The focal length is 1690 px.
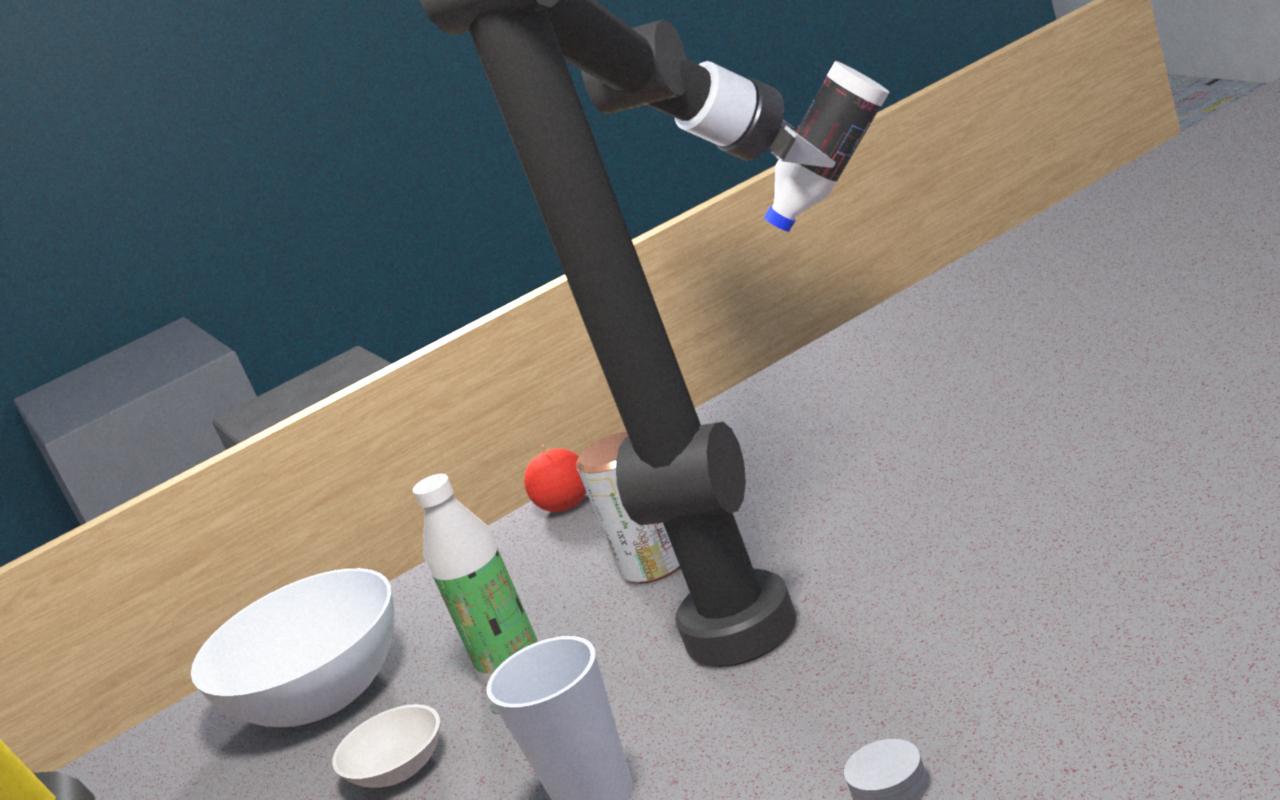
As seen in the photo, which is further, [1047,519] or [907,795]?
[1047,519]

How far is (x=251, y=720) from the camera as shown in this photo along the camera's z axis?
1.445 metres

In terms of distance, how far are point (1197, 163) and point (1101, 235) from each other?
0.187 metres

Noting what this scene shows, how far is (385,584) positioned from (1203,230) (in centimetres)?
91.8

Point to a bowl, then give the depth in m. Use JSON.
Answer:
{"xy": [298, 646], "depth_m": 1.569}

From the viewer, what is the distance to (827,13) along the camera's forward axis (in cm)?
492.8

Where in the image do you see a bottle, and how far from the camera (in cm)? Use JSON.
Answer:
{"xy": [472, 579], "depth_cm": 138.1}

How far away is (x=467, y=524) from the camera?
1.379 metres

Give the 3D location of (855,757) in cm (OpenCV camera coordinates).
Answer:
(14.5, 24.0, 113.8)

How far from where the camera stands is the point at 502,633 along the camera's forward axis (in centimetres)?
140.3

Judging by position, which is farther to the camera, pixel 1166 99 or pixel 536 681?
pixel 1166 99

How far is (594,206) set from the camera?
3.935 feet

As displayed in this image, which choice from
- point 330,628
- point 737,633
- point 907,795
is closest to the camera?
point 907,795

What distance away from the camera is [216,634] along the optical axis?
153.6cm

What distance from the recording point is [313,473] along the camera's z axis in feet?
6.223

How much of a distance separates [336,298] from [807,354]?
2.909 meters

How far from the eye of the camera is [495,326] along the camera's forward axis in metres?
1.964

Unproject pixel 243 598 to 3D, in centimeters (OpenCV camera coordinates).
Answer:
(-44.2, 22.1, 188.8)

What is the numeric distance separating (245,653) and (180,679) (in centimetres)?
36.3
